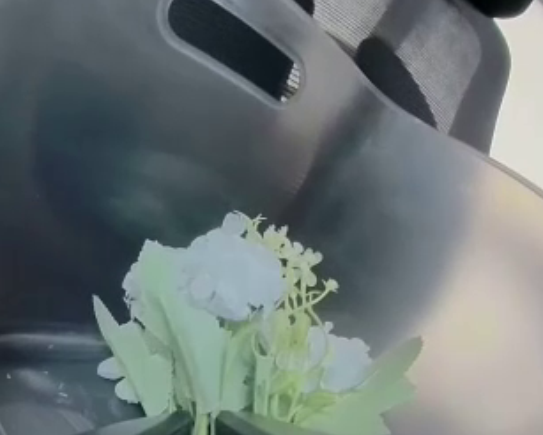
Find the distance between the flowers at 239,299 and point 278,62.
~12.4 cm
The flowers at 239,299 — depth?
~10.0 cm
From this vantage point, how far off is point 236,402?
~9.1 cm
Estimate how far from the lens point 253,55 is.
~13.4 cm
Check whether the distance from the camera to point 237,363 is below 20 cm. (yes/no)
yes
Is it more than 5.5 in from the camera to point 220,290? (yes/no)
no
